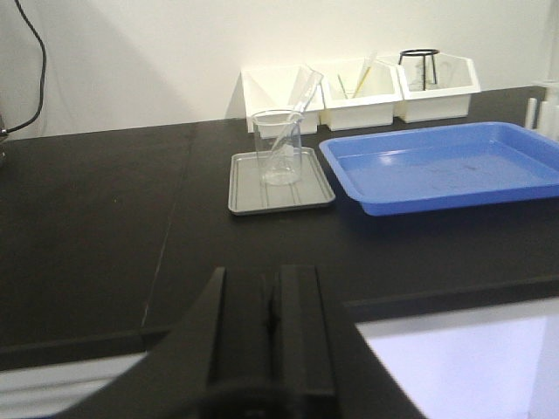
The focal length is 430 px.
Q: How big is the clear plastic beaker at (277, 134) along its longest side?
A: 113 millimetres
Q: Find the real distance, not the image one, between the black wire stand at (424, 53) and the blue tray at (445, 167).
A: 350 millimetres
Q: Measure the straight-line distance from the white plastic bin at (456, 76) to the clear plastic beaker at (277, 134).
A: 529 millimetres
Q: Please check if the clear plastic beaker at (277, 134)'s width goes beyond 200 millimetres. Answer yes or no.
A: no
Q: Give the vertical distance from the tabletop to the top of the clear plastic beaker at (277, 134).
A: 98 millimetres
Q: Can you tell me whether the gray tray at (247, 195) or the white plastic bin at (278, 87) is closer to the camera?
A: the gray tray
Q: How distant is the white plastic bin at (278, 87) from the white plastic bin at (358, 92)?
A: 194 millimetres
